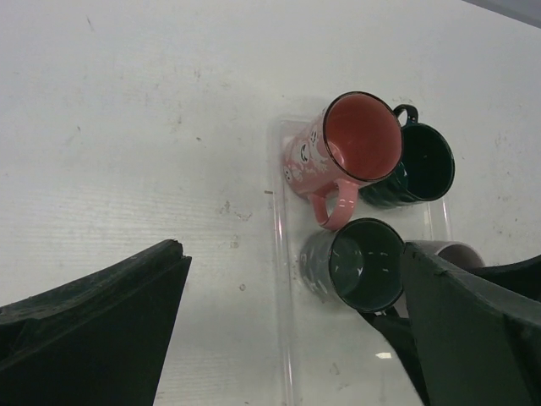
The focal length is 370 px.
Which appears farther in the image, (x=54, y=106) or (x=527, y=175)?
(x=527, y=175)

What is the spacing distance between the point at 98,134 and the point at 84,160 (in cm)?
2.9

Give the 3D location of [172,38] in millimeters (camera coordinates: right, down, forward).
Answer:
(-110, -185, 423)

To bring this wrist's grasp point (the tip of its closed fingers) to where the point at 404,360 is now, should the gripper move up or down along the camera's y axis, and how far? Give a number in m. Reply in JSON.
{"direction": "down", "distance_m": 0.107}

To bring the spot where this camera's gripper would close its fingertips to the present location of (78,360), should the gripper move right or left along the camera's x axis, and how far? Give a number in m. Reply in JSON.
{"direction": "left", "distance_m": 0.051}

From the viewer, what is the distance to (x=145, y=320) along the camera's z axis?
0.116 metres

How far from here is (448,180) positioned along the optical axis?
15.59 inches

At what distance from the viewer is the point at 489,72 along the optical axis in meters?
0.568

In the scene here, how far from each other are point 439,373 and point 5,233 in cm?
37.7

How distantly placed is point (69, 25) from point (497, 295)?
0.454 meters

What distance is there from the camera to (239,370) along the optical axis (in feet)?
1.245

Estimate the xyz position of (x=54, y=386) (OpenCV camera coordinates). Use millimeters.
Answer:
(-43, 37, 76)

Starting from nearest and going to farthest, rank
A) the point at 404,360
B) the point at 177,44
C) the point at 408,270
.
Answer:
the point at 408,270 < the point at 404,360 < the point at 177,44

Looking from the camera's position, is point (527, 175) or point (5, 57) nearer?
point (5, 57)

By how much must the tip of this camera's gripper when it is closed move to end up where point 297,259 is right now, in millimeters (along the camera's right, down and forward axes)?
(23, 46, 270)

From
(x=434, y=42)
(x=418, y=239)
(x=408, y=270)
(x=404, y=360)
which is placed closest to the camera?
(x=408, y=270)

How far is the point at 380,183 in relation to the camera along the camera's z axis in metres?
0.403

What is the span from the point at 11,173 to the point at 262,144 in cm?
24.4

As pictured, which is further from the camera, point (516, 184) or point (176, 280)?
point (516, 184)

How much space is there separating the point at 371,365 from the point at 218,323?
19.0 centimetres

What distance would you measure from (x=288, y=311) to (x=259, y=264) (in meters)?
0.062

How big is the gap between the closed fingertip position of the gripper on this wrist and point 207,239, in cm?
25.7

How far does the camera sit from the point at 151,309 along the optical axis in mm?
120

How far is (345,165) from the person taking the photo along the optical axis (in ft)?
1.441

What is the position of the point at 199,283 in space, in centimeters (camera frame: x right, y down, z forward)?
(-7.2, 8.3, 38.4)

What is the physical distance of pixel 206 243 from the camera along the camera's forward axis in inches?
15.48

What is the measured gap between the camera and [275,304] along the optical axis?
1.320 ft
